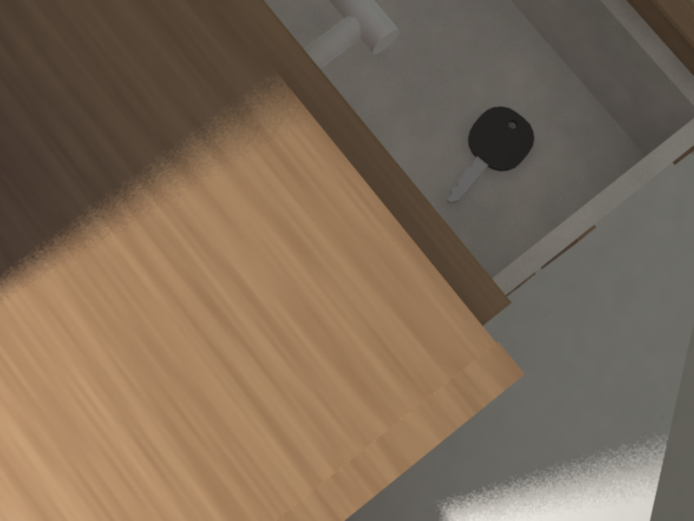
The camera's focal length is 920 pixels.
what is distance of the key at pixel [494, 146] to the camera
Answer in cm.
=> 41.5 cm
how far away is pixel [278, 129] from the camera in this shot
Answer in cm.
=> 23.1 cm
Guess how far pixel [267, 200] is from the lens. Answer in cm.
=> 22.8 cm
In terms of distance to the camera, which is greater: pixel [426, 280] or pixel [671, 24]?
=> pixel [671, 24]
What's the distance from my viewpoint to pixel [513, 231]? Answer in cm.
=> 41.2 cm
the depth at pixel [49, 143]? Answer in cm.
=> 23.1 cm
